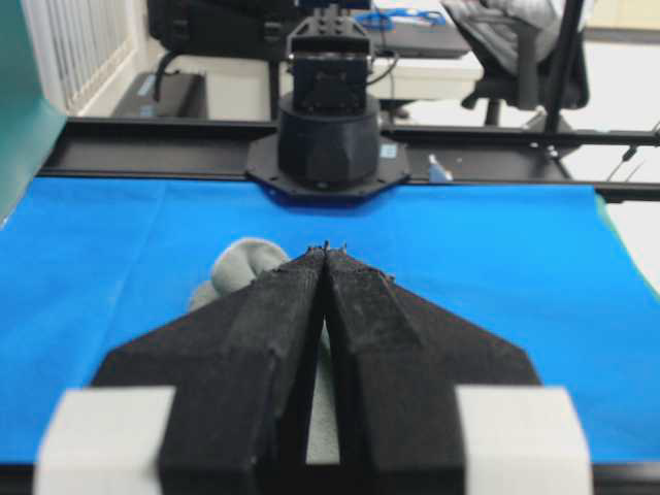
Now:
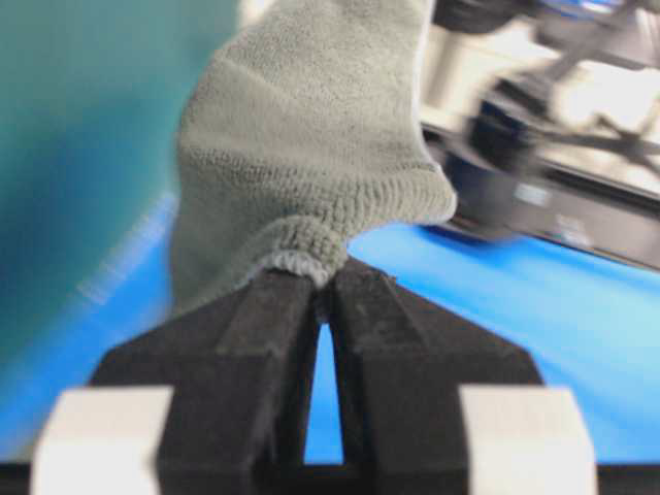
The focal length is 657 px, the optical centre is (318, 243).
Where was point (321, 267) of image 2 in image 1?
moved
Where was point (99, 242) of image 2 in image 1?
out of view
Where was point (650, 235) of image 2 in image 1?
[514, 157]
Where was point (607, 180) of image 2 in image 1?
[457, 123]
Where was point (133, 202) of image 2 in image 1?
out of view
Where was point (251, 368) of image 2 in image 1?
on the gripper
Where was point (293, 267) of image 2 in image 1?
moved
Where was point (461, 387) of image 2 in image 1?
on the gripper
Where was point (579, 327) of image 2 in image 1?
[474, 242]
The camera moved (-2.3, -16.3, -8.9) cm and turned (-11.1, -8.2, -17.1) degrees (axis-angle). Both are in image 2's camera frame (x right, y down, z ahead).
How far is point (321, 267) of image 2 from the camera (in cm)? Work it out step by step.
Same point in image 1: it moved, so can't triangulate
Depth ≈ 13.1 cm
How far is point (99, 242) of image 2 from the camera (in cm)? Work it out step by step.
Same point in image 1: out of view, so can't triangulate
Depth ≈ 67.5 cm
